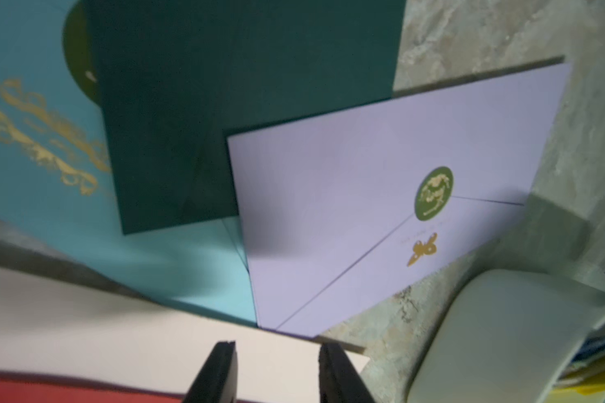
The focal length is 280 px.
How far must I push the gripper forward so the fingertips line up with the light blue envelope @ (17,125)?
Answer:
0.010 m
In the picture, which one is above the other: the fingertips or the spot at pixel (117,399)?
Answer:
the fingertips
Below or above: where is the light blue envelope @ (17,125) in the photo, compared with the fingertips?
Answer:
above
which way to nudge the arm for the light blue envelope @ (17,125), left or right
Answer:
left
